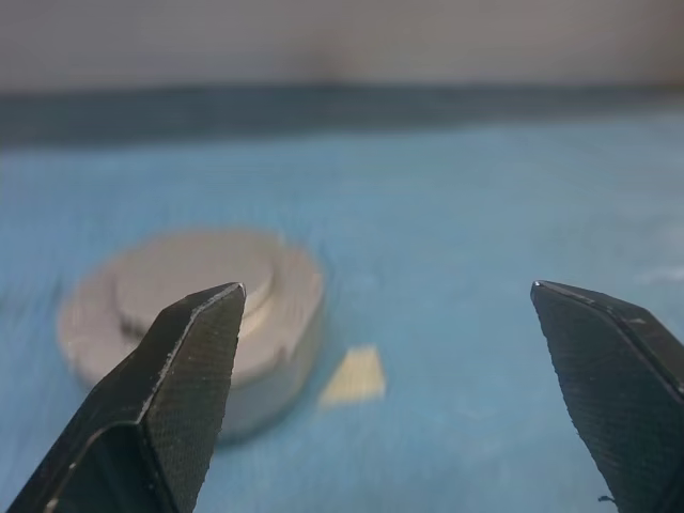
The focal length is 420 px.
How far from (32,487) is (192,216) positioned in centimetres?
26.8

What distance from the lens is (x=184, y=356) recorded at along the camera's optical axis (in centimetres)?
7.1

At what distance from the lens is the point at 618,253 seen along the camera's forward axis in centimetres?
28.1

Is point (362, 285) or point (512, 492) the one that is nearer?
point (512, 492)

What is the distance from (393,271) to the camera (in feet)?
0.829

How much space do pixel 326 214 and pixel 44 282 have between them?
0.592 ft

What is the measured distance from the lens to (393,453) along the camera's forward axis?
0.156m

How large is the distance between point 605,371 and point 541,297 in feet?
0.077

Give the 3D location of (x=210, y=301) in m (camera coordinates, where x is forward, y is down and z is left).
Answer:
(0.086, 0.009, 0.027)

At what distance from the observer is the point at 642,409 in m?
0.067

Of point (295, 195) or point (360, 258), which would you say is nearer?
point (360, 258)

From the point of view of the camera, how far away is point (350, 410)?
171 mm

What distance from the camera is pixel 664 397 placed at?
6.3cm

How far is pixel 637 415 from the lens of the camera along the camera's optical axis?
0.068 metres

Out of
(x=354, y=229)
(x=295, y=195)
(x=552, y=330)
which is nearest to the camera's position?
(x=552, y=330)

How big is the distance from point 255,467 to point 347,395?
1.82 inches

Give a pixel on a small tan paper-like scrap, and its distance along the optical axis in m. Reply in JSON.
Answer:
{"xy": [353, 376], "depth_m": 0.186}

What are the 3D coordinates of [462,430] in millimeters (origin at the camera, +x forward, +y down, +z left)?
(165, 67, -47)
